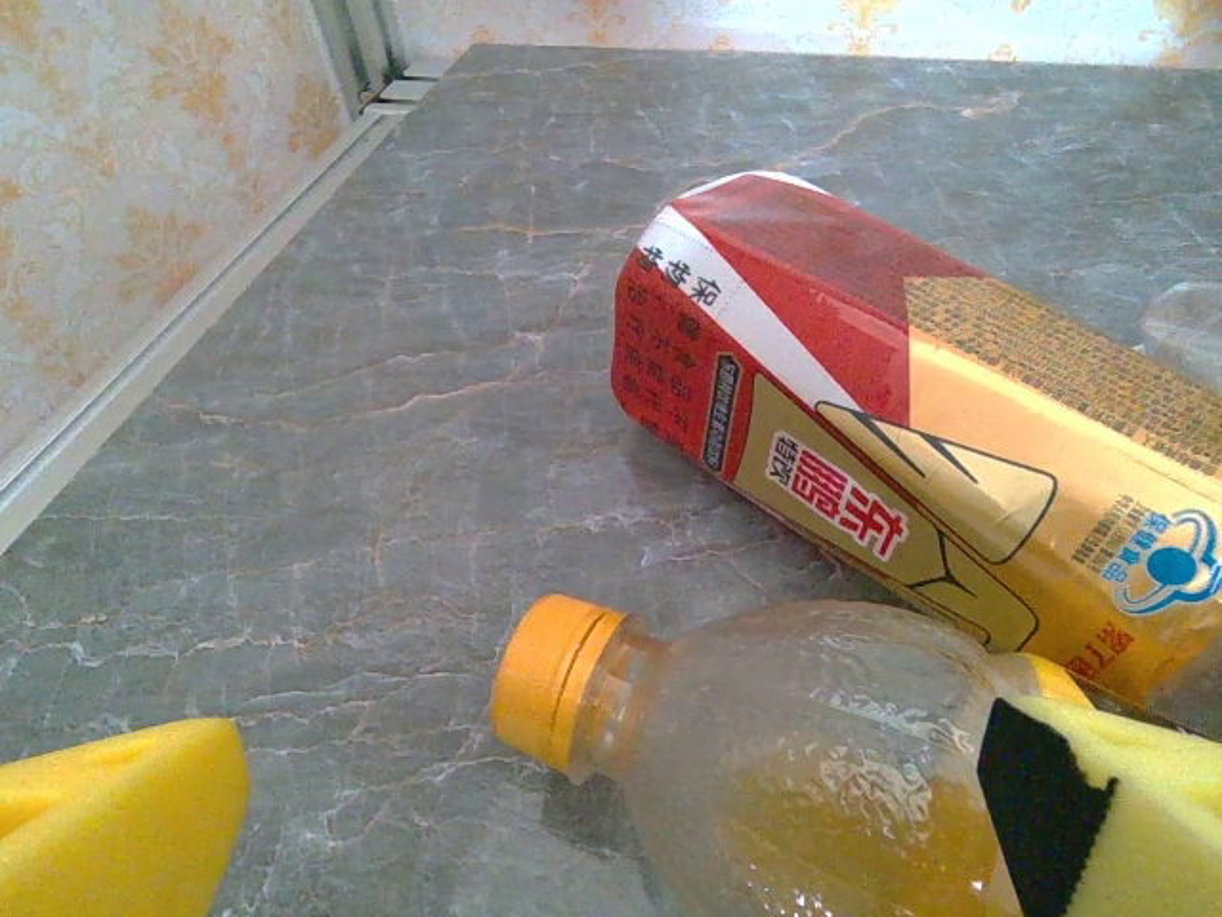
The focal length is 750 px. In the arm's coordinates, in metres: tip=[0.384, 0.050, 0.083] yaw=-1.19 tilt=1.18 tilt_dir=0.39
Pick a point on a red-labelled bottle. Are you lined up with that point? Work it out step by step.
Red-labelled bottle: at (821, 765)
Where the gripper would land if lowered straight down: (624, 831)
Gap right in the image ~ 0.029 m
Gap up in the image ~ 0.003 m
Image right, in the arm's axes = (cos(yaw), sin(yaw)) = (cos(-1.19), sin(-1.19)) = (0.372, -0.928)
Image up, in the arm's axes = (-sin(yaw), cos(yaw)) = (0.928, 0.372)
Move = gap right * image right + gap up * image up = 0.029 * (0.372, -0.928) + 0.003 * (0.928, 0.372) = (0.014, -0.026) m
Goal = tip + move = (0.384, 0.050) + (0.014, -0.026) = (0.398, 0.024) m
Length of the move = sqrt(0.014**2 + (-0.026)**2) = 0.030 m
Lined up (within 0.02 m)? 0.030 >= 0.02, so no
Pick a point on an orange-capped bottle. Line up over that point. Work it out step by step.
Orange-capped bottle: at (764, 746)
Where the gripper would land if lowered straight down: (624, 831)
Gap right in the image ~ 0.022 m
Gap up in the image ~ 0.006 m
Image right, in the arm's axes = (cos(yaw), sin(yaw)) = (cos(-1.19), sin(-1.19)) = (0.372, -0.928)
Image up, in the arm's axes = (-sin(yaw), cos(yaw)) = (0.928, 0.372)
Move = gap right * image right + gap up * image up = 0.022 * (0.372, -0.928) + 0.006 * (0.928, 0.372) = (0.014, -0.018) m
Goal = tip + move = (0.384, 0.050) + (0.014, -0.018) = (0.398, 0.032) m
Length of the move = sqrt(0.014**2 + (-0.018)**2) = 0.023 m
Lined up before the move (within 0.02 m)? 0.023 >= 0.02, so no
